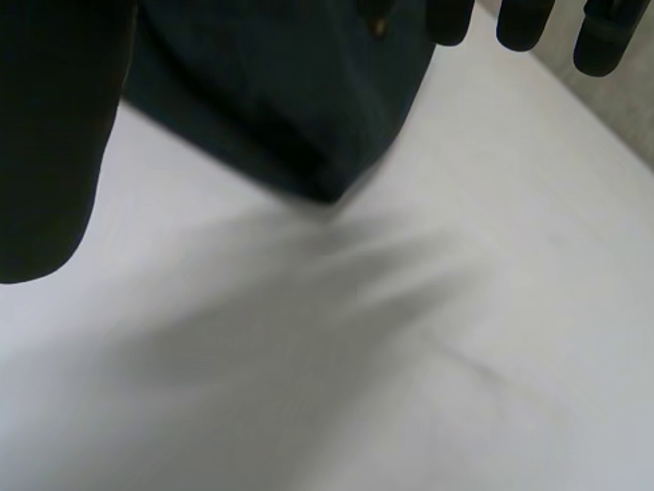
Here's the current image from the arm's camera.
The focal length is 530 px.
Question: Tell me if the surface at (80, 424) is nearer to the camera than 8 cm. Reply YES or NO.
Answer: NO.

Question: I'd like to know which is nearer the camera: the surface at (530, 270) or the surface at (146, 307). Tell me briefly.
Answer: Closer: the surface at (146, 307)

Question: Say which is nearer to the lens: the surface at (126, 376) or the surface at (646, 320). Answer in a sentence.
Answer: The nearer one is the surface at (126, 376).

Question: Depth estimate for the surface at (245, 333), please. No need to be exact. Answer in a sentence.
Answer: The camera is 21 cm from the surface at (245, 333).

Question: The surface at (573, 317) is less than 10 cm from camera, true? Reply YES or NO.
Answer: NO.

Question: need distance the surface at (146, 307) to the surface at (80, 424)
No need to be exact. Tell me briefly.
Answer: Somewhere around 5 cm.

